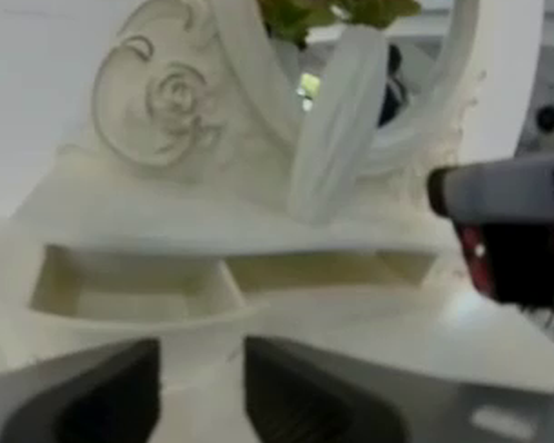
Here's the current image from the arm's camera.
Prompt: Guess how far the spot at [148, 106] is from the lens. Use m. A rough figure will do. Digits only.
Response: 0.23

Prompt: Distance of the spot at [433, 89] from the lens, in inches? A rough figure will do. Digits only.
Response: 18

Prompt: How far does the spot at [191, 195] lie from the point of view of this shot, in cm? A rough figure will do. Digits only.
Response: 28

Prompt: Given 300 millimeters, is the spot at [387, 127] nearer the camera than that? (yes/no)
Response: no

